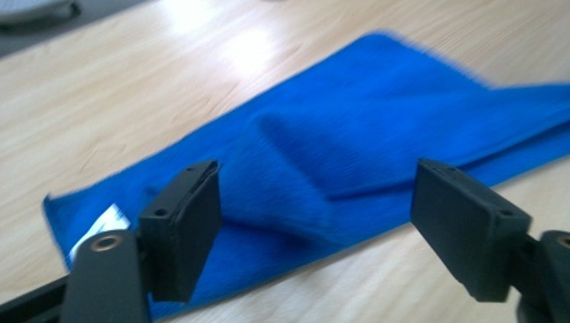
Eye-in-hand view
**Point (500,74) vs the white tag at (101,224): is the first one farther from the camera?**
Yes.

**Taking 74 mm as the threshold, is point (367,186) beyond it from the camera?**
Yes.

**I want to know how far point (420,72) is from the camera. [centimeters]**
23.5

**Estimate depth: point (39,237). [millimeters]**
169

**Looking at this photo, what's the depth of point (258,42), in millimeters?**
274

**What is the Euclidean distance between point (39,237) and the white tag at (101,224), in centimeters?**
4.2

